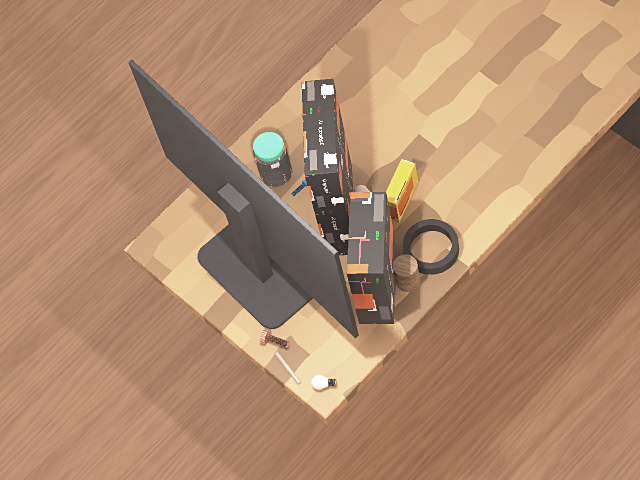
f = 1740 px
Range to the box @ x=401, y=189? [metres] Just the number.
3.10
How far does the camera sit from the monitor @ x=262, y=226? [metres] Just the number.
2.94
Find the depth of the surface at x=241, y=298. [metres] Just the number.
3.11
